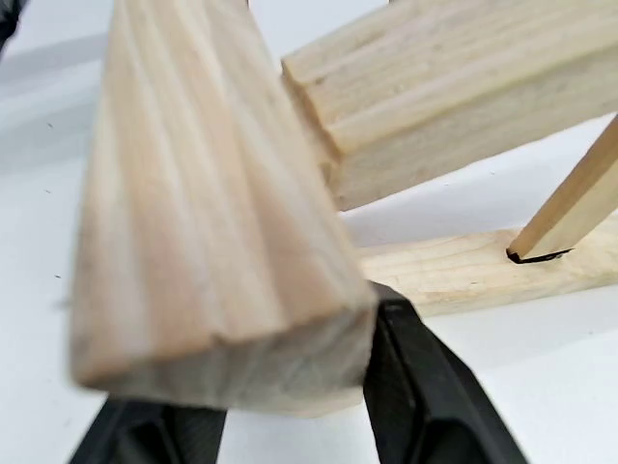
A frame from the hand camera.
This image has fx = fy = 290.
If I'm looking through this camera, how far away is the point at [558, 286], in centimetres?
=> Along the camera's viewing axis, the point at [558, 286] is 14.1 centimetres out.
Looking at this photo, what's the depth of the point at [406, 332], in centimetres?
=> Looking through the camera, the point at [406, 332] is about 6.3 centimetres away.
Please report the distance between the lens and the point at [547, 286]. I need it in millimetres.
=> The camera sees the point at [547, 286] at a depth of 140 millimetres.
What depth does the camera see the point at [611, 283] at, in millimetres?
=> From the viewpoint of this photo, the point at [611, 283] is 148 millimetres away.
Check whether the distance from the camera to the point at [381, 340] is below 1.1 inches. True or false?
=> false
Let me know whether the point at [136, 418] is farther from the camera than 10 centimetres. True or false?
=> false
